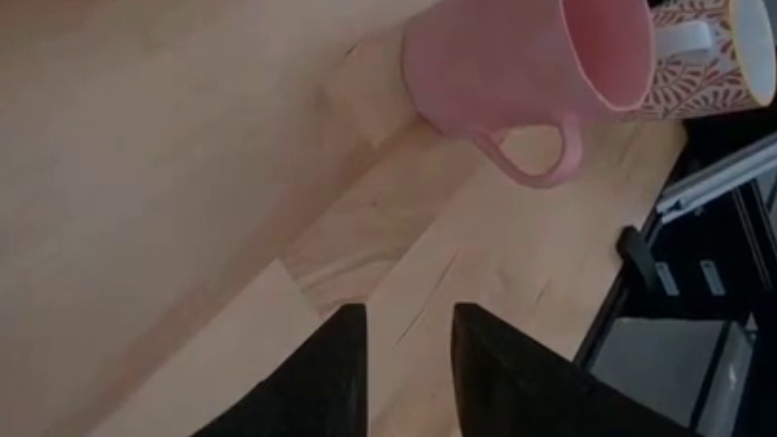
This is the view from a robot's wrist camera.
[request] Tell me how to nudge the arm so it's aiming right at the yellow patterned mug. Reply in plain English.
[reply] Slide 21.1 cm to the right and 1.1 cm up.
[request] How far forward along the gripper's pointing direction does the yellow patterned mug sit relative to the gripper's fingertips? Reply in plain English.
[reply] About 29.3 cm.
